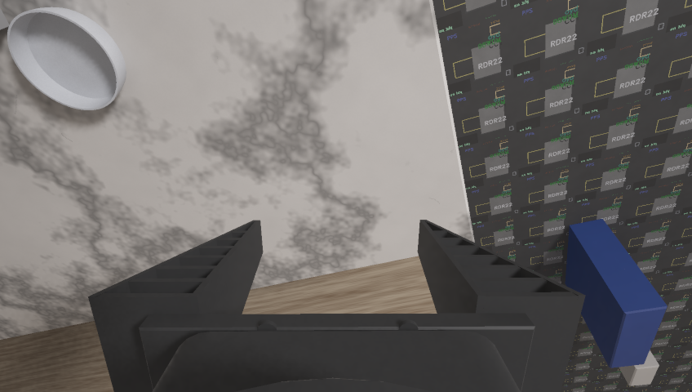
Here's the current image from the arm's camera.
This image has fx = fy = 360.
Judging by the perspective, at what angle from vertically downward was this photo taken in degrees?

41

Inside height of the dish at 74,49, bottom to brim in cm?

1.2

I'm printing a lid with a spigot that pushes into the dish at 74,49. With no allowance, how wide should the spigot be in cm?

5.6

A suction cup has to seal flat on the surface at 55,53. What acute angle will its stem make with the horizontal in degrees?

90

